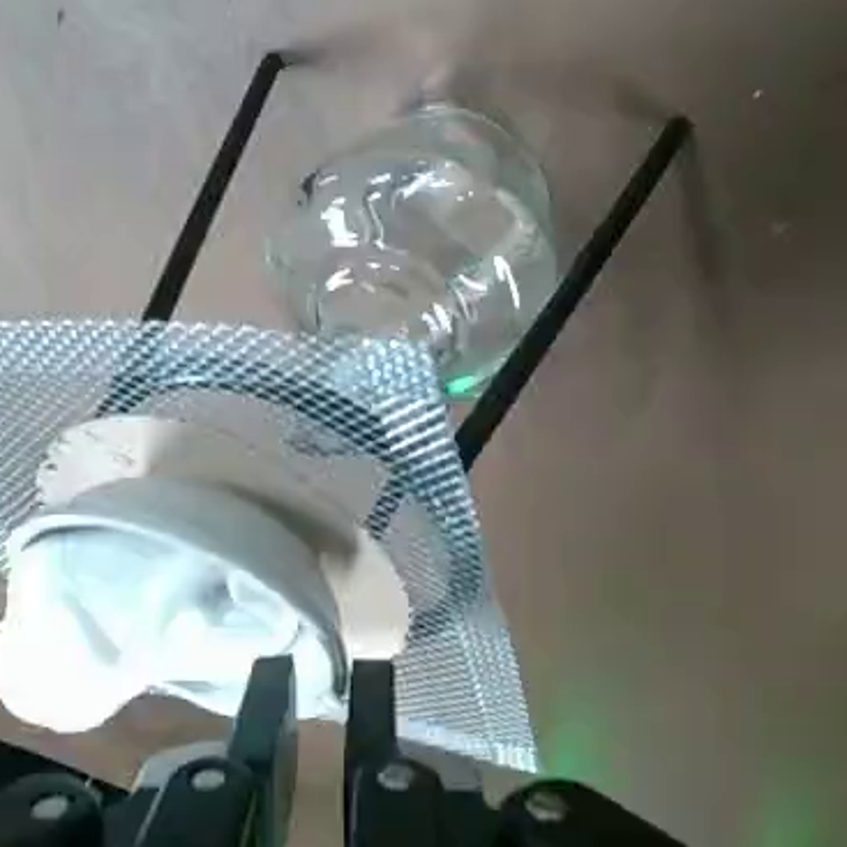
In gripper coordinates, how is the modeling clay sample at pixel (188, 594) offset from the fingertips?
Options: left 0.022 metres, down 0.021 metres, back 0.005 metres | right 0.022 metres, down 0.021 metres, back 0.005 metres | left 0.022 metres, up 0.021 metres, back 0.005 metres | right 0.022 metres, up 0.021 metres, back 0.005 metres
left 0.022 metres, up 0.021 metres, back 0.005 metres
how to center the jaws on the crucible at pixel (107, 605)? left or right, up or down, how much
Options: left 0.036 metres, up 0.019 metres | right 0.036 metres, up 0.019 metres
left 0.036 metres, up 0.019 metres
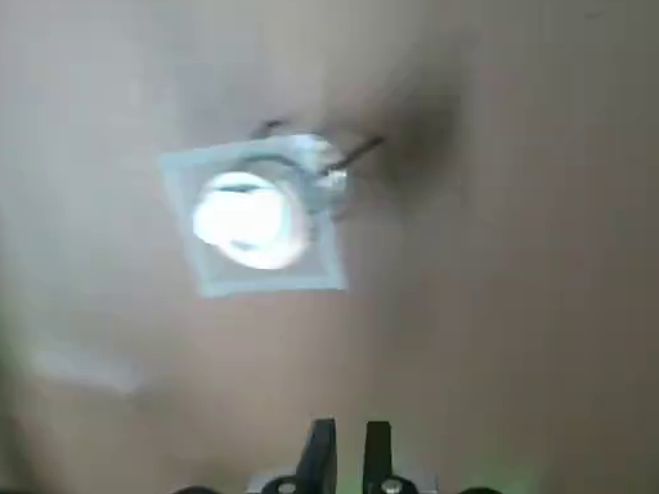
In gripper coordinates, how is the crucible at pixel (249, 218) offset from the fingertips?
Options: left 0.093 metres, down 0.069 metres, forward 0.235 metres | left 0.093 metres, up 0.069 metres, forward 0.235 metres | right 0.093 metres, up 0.069 metres, forward 0.235 metres | right 0.093 metres, down 0.069 metres, forward 0.235 metres
left 0.093 metres, up 0.069 metres, forward 0.235 metres
